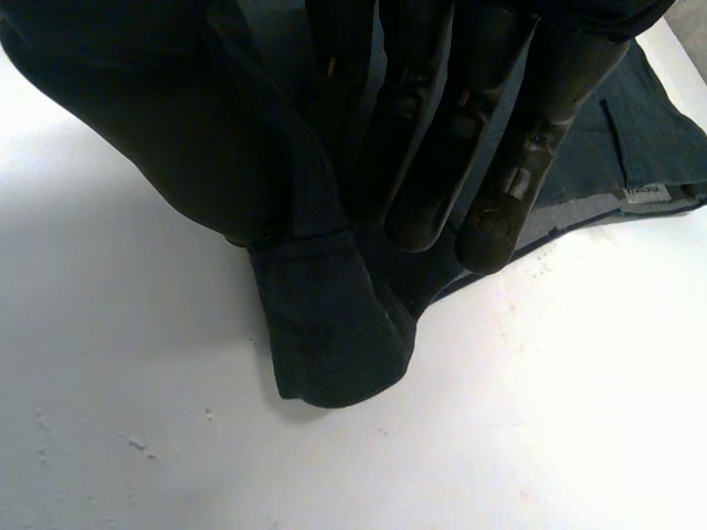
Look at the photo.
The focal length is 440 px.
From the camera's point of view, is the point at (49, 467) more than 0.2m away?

nope

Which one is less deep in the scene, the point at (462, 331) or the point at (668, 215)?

That's the point at (462, 331).

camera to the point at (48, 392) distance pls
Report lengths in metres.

I'd say 0.09m.

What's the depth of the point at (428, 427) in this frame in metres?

It's 0.14m away.

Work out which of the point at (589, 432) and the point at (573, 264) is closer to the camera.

Closer: the point at (589, 432)

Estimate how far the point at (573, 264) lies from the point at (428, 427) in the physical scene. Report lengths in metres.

I'd say 0.13m.

